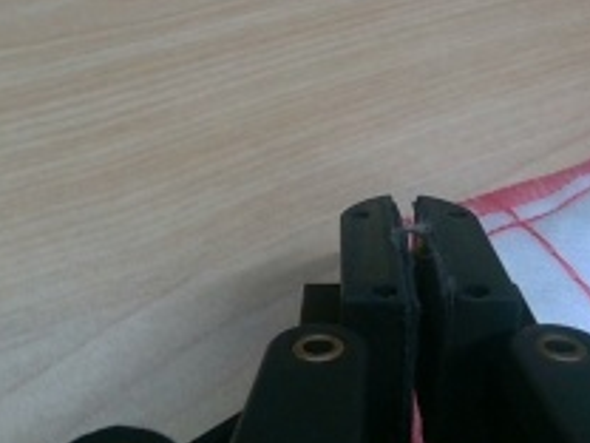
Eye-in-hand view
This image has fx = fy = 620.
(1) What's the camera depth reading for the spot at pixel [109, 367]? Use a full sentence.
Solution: Seen from the camera, the spot at pixel [109, 367] lies at a depth of 5.0 inches.
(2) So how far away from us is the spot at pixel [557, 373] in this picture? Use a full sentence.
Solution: In camera coordinates, the spot at pixel [557, 373] has a depth of 2.6 inches.
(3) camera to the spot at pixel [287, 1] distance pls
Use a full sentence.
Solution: The z-distance from the camera to the spot at pixel [287, 1] is 7.1 inches.
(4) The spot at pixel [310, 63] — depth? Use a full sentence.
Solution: Judging by eye, the spot at pixel [310, 63] is 6.6 inches from the camera.
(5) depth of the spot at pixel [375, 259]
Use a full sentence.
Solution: In camera coordinates, the spot at pixel [375, 259] has a depth of 3.5 inches.
